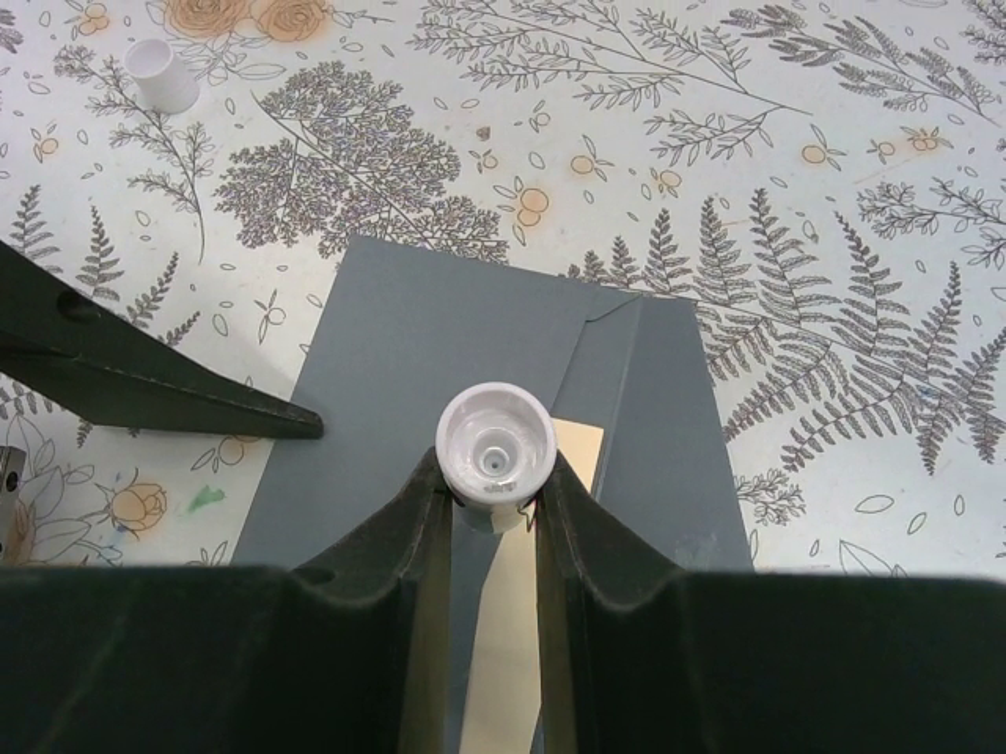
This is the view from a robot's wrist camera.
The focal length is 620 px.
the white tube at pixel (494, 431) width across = 19 mm
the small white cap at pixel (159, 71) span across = 20 mm
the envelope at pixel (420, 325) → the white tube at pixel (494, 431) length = 125 mm
